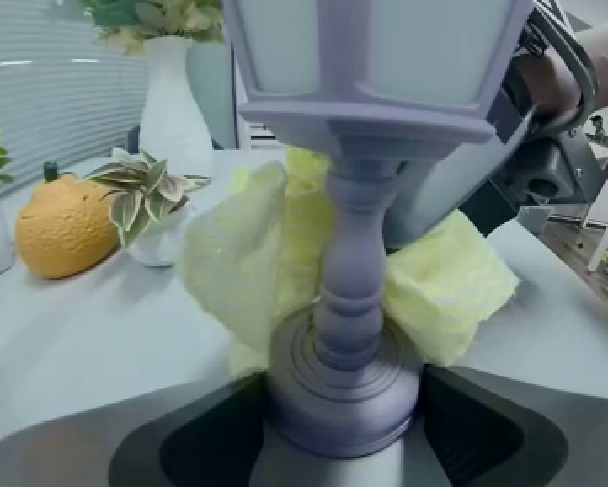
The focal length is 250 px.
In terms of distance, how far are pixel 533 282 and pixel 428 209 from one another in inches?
6.89

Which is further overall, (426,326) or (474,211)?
(474,211)

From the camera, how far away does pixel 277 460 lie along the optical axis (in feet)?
0.266

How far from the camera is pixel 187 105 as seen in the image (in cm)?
31.0

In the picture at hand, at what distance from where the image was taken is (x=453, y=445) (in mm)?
71

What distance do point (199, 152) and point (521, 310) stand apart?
0.400m

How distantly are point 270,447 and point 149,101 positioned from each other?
0.386 metres

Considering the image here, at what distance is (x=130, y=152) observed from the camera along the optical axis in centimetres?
79.7

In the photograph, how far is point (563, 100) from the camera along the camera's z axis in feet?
0.261

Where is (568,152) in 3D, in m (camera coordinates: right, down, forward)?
(0.132, -0.048, 0.083)

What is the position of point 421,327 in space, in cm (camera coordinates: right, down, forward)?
(4.5, 3.3, 8.8)

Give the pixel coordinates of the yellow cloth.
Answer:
[246, 255]

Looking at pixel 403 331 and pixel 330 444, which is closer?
pixel 330 444

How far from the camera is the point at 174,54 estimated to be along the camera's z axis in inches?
10.68

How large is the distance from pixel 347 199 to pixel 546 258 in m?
0.261

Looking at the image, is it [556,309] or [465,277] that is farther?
[556,309]

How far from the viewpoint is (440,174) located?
0.241ft

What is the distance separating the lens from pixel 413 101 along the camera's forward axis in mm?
47
